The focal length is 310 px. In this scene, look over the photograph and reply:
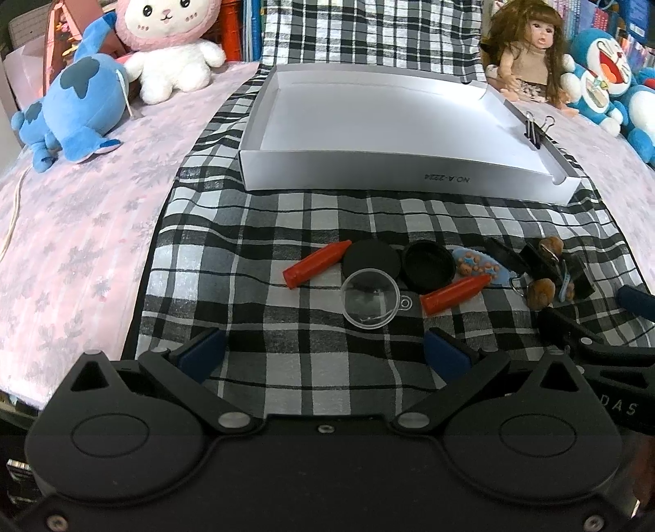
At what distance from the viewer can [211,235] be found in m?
0.183

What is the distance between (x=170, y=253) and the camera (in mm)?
175

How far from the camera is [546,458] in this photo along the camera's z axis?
3.7 centimetres

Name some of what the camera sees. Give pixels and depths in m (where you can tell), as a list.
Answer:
- checked cloth [287, 336]: 0.148 m
- clear cup [371, 298]
- white tray [369, 180]: 0.214 m

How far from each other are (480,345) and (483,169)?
0.132 meters

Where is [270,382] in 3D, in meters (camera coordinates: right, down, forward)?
(-0.026, 0.059, 0.134)

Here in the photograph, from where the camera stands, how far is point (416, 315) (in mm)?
159

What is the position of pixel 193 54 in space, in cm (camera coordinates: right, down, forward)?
(-20.5, -31.7, 36.7)

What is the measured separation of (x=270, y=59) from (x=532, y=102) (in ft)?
1.568

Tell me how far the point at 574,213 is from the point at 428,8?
1.385 ft

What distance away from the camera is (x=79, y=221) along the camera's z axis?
0.668ft

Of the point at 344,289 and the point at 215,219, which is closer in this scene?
the point at 344,289

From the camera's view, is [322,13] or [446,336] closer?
[446,336]

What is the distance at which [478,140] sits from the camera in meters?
0.279

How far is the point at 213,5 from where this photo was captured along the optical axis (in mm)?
308

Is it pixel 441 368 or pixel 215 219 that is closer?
pixel 441 368

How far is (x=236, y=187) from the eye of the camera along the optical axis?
0.218 meters

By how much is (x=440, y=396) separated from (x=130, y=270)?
0.636 ft
